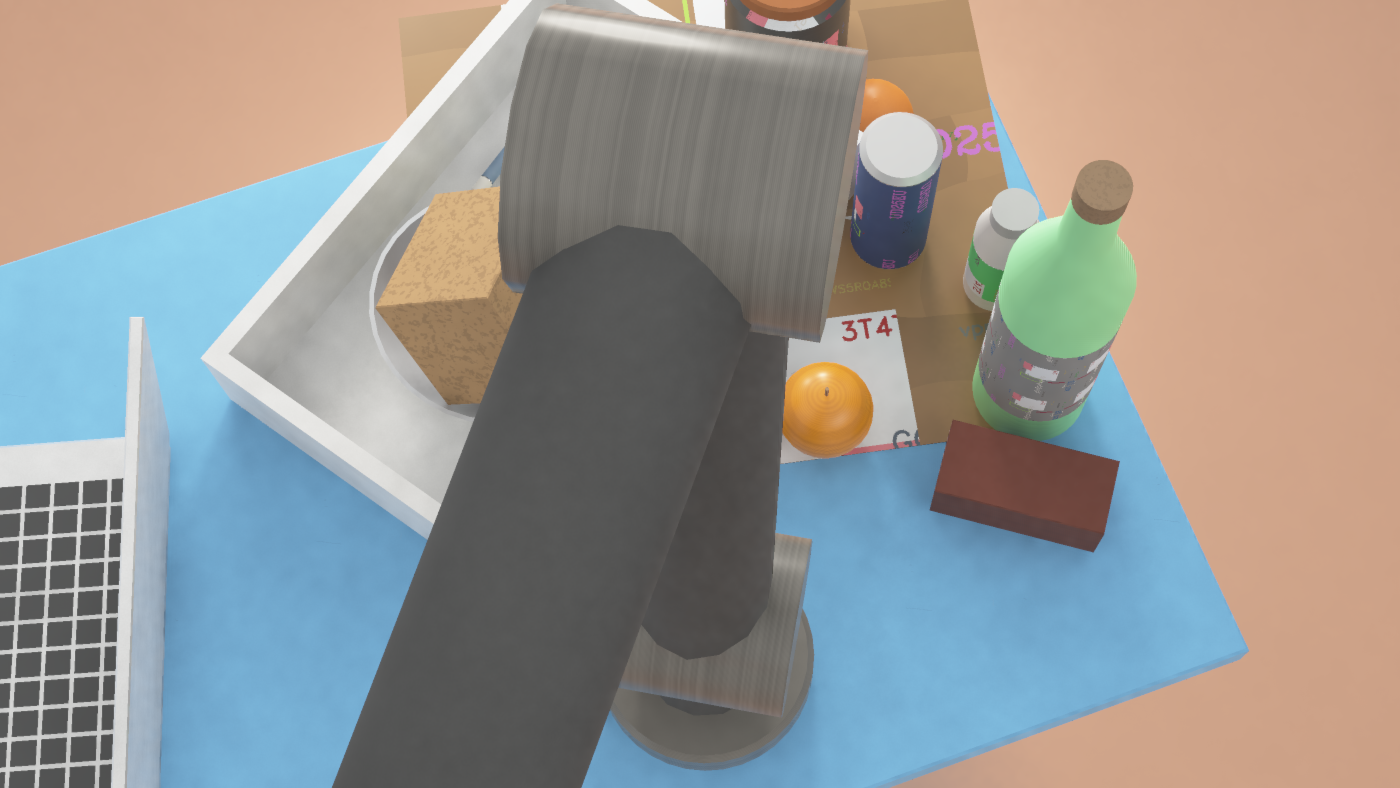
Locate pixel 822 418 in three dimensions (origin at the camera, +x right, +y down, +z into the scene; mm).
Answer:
(79, 16, 1231)

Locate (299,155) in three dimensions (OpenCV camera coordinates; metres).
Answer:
(-0.483, -0.288, 2.314)

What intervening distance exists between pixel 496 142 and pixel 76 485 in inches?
14.67

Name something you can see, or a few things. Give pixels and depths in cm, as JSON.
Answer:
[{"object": "can", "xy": [895, 189], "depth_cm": 121.0}, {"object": "box", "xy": [1025, 486], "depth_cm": 122.5}]

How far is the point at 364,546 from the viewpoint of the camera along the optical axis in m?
1.268

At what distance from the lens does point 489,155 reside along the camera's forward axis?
1.364 metres

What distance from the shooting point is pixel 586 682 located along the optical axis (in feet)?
2.078

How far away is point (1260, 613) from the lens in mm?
2083

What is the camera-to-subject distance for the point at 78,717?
1219 mm

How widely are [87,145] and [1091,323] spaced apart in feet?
5.195

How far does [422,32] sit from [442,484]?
351 mm

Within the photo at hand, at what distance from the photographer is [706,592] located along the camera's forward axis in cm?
96.2

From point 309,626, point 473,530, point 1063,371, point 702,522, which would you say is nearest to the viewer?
point 473,530

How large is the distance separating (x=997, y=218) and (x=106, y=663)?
2.089ft

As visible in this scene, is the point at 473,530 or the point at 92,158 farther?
the point at 92,158

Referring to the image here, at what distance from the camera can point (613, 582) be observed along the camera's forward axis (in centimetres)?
63.5

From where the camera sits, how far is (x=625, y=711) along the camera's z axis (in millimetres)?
1189
